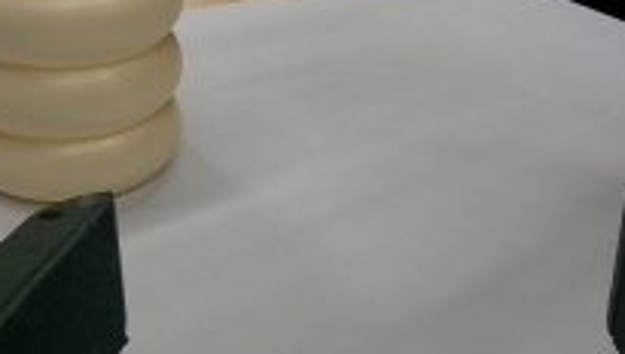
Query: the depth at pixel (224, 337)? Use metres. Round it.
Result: 0.24 metres
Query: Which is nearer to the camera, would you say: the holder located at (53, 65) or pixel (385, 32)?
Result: the holder located at (53, 65)
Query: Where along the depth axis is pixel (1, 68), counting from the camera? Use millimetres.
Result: 258 millimetres
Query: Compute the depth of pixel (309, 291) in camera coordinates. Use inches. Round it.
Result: 11 inches
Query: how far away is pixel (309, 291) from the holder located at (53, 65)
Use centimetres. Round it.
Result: 13 centimetres
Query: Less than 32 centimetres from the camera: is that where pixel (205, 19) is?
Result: no
